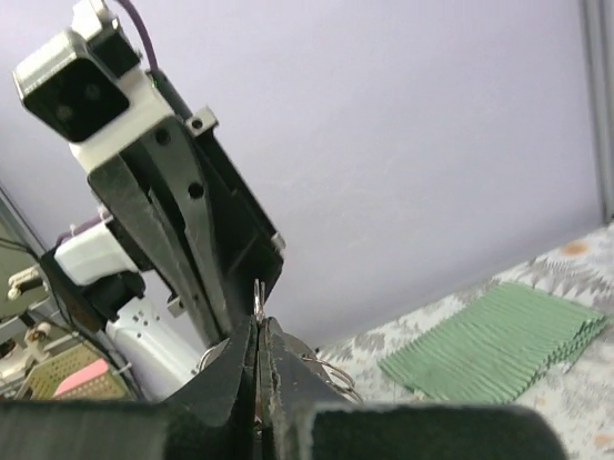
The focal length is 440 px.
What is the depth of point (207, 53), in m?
0.682
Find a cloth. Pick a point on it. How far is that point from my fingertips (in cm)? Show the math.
Where the fingertips would meet: at (260, 326), depth ≈ 14.9 cm
Cloth: at (492, 350), depth ≈ 64.9 cm
Ahead = object depth - fingertip depth = 64.9 - 14.9 = 50.0 cm
Right of the fingertips ≈ 34.6 cm
Down from the fingertips ≈ 10.0 cm
Straight-line distance = sqrt(ahead^2 + right^2 + down^2) = sqrt(50.0^2 + 34.6^2 + 10.0^2) = 61.6 cm
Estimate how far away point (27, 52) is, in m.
0.656
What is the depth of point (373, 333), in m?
0.821
